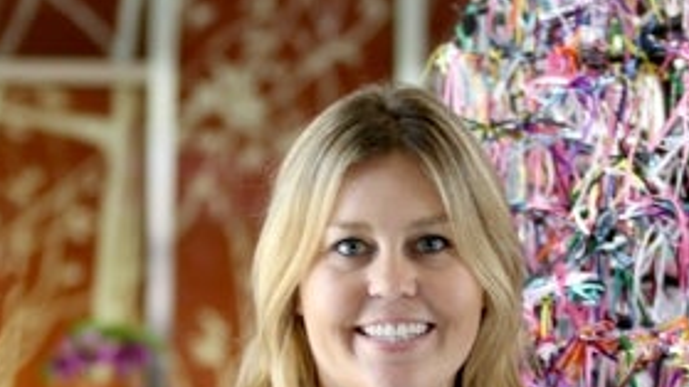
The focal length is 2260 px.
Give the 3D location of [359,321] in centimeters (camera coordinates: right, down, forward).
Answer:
(1, 10, 180)

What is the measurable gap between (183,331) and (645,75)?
4638 mm

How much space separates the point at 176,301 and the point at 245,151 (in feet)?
1.64

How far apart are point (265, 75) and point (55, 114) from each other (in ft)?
2.09

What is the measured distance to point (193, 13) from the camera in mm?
6824

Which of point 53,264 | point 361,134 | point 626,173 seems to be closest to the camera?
point 361,134

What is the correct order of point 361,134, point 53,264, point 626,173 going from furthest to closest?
1. point 53,264
2. point 626,173
3. point 361,134

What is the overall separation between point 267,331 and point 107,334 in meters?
4.69

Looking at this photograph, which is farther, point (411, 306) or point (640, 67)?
point (640, 67)

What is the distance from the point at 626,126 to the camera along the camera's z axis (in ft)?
7.32

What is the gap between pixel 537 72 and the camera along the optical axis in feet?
8.06

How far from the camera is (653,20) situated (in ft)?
7.38

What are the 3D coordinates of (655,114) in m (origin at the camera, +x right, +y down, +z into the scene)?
(0.31, -0.08, 2.22)

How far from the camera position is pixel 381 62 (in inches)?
274

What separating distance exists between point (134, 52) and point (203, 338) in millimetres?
877

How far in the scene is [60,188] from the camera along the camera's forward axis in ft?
22.2

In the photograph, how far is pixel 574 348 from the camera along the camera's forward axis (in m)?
2.19

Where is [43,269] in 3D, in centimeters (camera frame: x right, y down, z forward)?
(-89, 23, 674)

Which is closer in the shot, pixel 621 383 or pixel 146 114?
pixel 621 383

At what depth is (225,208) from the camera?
22.3 ft

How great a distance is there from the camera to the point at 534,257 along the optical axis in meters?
2.41

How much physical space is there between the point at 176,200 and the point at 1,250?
21.0 inches

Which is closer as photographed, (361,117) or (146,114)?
(361,117)
